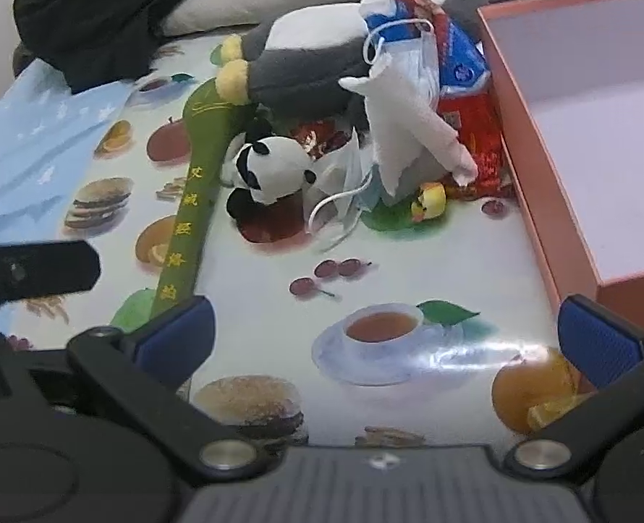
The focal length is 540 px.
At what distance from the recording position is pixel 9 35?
1491mm

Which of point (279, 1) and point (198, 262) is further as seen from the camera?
point (279, 1)

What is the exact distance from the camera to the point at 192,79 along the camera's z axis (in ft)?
2.491

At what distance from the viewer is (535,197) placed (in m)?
0.364

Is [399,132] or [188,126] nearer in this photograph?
[399,132]

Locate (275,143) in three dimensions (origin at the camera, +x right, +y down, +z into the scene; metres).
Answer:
(-0.043, -0.105, 0.474)

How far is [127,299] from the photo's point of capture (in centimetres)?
50.4

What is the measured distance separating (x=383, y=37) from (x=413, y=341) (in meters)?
0.301

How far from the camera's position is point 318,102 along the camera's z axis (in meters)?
0.552

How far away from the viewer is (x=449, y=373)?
371 mm

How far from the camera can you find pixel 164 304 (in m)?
0.452

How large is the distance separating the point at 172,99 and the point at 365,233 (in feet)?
1.383

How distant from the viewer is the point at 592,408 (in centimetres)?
6.6

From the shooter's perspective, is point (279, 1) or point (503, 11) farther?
point (279, 1)

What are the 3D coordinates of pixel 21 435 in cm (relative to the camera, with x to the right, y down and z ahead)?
(-4.0, 2.4, 6.0)

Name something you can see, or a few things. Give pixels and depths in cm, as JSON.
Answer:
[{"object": "long green fabric mallet", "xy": [197, 187], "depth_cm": 54.1}, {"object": "small panda plush", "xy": [270, 173], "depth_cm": 47.0}]

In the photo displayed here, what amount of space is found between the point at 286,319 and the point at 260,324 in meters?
0.024

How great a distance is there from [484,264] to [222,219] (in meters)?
0.268
